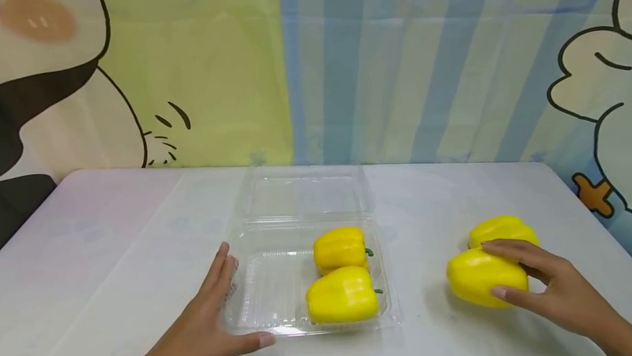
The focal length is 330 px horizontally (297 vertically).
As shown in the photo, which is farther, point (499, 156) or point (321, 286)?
point (499, 156)

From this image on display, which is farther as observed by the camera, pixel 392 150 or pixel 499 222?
pixel 392 150

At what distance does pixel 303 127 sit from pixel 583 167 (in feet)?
1.890

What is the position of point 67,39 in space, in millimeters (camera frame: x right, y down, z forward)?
(-362, -225, 481)

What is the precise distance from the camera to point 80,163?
0.662 metres

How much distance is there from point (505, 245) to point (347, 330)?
225 millimetres

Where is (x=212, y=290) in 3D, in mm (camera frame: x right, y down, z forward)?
(-120, 146, 402)

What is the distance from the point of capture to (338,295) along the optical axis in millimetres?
406

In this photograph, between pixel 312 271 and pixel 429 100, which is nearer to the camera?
pixel 312 271

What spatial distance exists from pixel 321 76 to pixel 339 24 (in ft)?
0.318

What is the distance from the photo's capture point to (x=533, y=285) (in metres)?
0.405

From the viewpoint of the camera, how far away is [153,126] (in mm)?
591

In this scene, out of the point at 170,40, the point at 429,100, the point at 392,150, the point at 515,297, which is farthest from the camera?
the point at 392,150

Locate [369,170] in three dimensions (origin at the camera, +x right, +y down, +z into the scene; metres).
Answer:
(0.112, -0.019, 0.674)

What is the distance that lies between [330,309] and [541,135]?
22.41 inches

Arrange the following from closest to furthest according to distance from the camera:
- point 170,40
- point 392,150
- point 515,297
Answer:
point 515,297
point 170,40
point 392,150

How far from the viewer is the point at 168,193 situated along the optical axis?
63.6 centimetres

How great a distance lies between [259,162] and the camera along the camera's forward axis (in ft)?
2.223

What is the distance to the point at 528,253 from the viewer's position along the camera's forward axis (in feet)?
1.247

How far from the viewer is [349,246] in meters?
0.447

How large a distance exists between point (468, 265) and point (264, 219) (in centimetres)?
32.8

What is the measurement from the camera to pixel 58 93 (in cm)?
57.3

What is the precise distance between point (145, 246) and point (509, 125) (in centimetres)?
70.4
